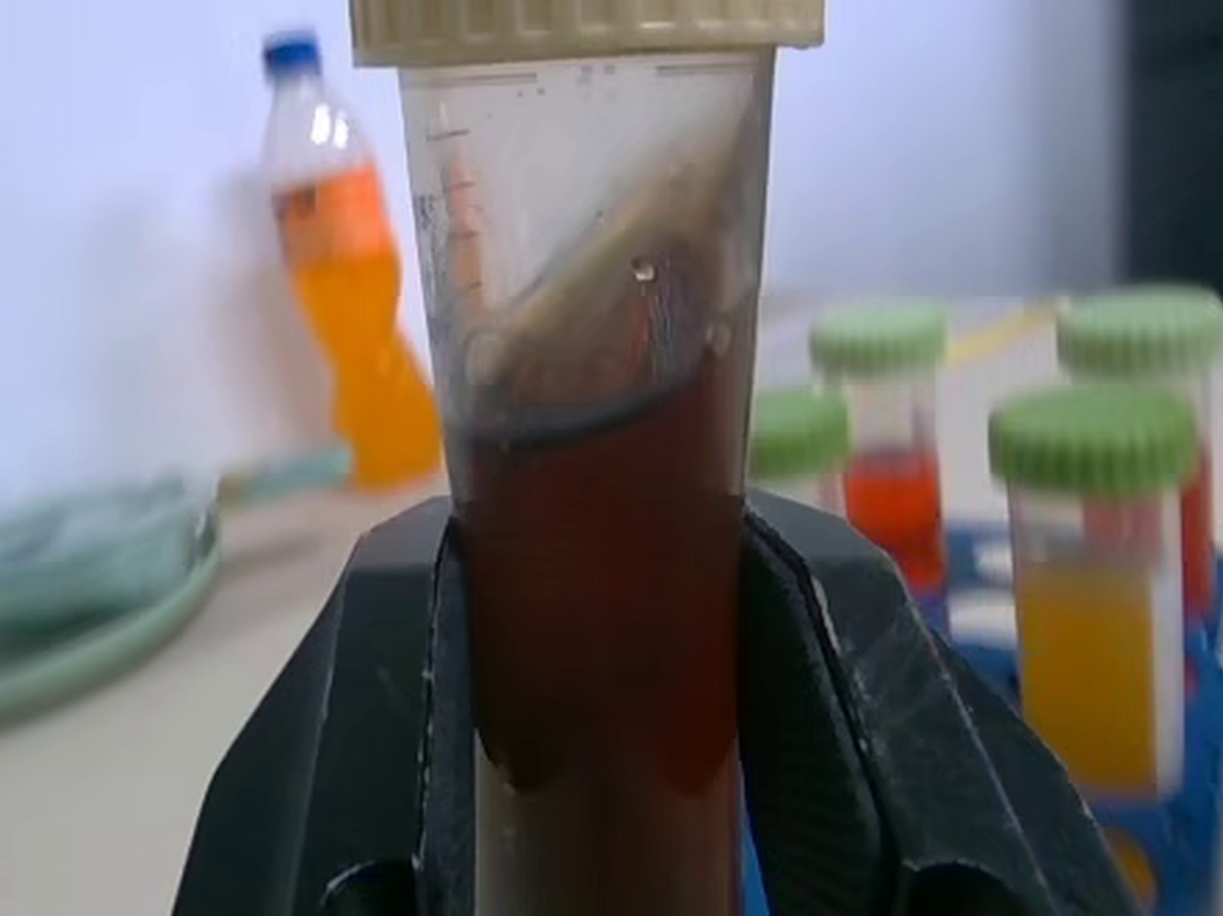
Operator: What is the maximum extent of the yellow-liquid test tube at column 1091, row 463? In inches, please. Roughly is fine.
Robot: Looks like 3in.
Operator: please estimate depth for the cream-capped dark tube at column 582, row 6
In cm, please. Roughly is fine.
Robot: It's roughly 6cm from the lens.
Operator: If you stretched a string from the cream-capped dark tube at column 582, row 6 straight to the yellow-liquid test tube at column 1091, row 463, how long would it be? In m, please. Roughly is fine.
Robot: Straight line: 0.16m.
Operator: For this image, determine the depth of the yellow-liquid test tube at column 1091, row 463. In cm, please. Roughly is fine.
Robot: The depth is 19cm.
